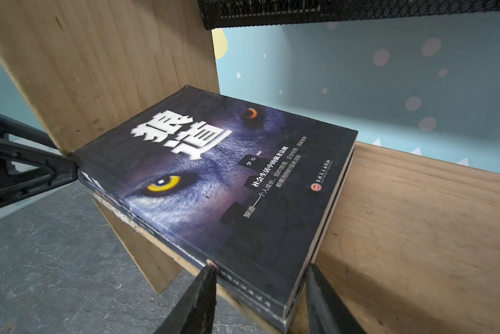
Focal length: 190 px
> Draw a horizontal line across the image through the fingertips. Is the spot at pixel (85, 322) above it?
no
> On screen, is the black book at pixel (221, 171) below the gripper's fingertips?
no
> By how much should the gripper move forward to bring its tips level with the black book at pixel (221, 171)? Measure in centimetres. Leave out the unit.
6.1
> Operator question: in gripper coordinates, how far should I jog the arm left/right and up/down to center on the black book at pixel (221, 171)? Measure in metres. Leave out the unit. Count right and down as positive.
[-0.026, -0.023]
